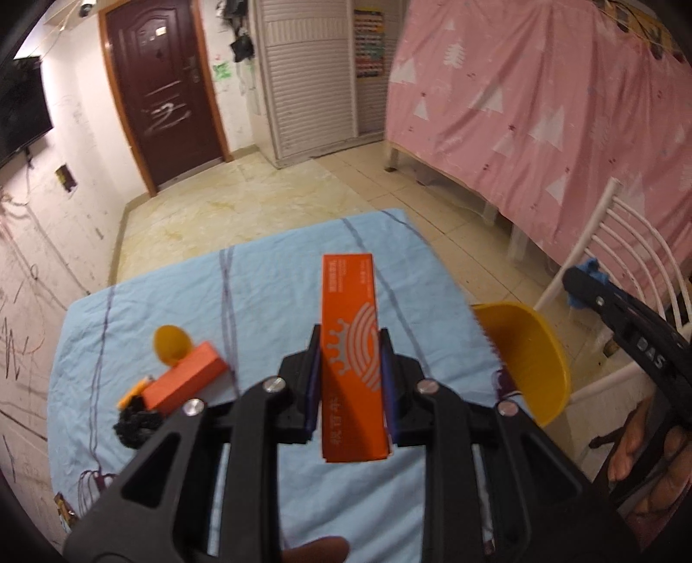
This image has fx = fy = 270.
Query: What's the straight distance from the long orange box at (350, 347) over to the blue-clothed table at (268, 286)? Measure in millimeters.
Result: 202 mm
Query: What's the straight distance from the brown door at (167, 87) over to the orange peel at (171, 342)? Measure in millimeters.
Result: 2495 mm
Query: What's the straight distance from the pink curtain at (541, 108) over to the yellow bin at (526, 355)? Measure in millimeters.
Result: 1172 mm
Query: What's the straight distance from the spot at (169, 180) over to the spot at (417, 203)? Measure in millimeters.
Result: 2257 mm
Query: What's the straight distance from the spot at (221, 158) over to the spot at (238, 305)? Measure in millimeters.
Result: 2546 mm
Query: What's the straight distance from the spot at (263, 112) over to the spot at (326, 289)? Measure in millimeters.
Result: 2124 mm
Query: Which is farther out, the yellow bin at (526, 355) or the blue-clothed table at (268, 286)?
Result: the yellow bin
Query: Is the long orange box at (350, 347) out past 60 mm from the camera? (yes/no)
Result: yes
